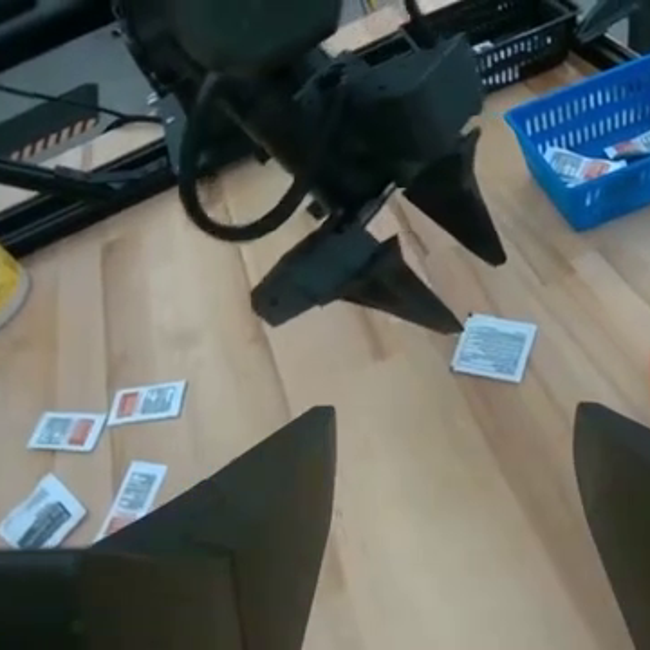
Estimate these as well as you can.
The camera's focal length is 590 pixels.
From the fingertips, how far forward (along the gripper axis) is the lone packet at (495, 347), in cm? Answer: Close to 27.9 centimetres.
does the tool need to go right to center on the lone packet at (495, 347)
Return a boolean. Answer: true
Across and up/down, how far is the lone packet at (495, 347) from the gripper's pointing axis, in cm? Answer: Move the gripper 5.2 centimetres right and 9.9 centimetres down.
